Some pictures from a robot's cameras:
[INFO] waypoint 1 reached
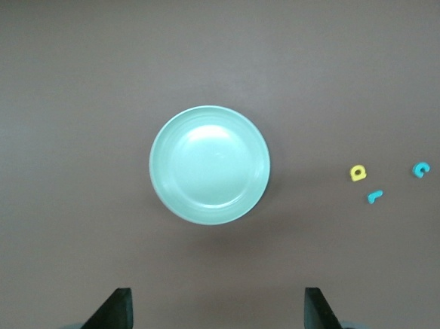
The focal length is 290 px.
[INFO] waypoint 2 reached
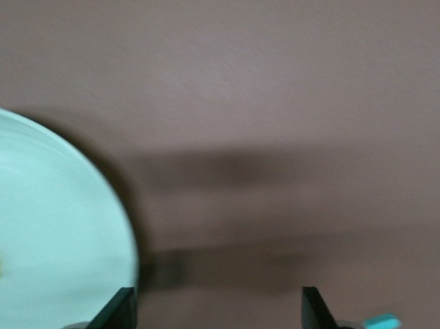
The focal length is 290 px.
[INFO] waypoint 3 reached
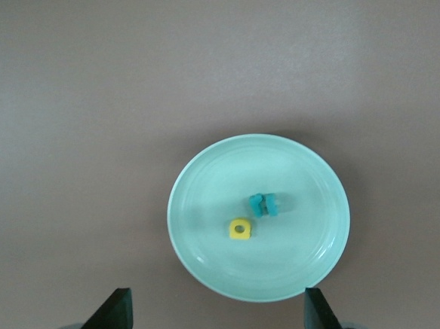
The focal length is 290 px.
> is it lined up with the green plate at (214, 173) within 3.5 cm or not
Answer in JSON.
{"result": false}
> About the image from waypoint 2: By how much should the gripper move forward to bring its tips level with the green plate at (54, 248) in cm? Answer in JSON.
{"result_cm": 4.7}
